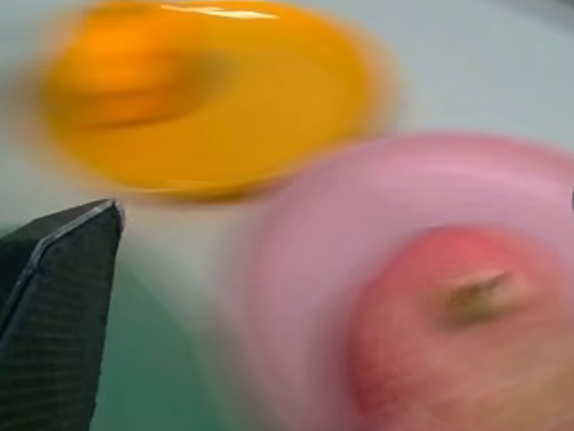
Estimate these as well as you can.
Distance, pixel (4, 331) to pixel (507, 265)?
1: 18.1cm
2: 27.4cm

1

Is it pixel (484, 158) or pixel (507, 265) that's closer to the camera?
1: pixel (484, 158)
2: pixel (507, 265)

2

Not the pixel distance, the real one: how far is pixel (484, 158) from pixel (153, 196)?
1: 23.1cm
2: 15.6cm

2

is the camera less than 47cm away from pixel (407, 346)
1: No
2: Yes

2

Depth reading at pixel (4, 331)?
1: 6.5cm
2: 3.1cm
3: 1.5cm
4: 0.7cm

1

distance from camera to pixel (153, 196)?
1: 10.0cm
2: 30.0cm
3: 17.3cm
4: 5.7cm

2

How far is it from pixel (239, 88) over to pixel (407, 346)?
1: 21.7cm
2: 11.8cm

1

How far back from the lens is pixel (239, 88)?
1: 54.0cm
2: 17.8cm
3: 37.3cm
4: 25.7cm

3

